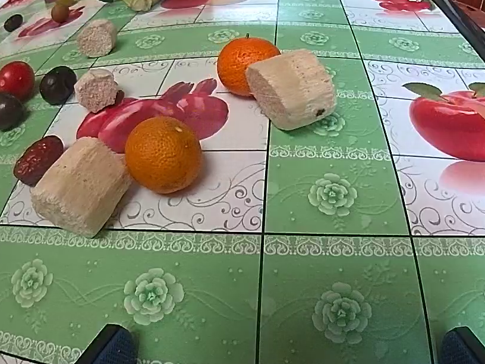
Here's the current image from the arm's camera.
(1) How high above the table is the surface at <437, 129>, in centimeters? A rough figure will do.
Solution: Approx. 0cm.
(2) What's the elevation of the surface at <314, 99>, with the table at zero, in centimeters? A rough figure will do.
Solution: Approx. 2cm.
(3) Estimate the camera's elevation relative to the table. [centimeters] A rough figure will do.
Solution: Approx. 11cm.
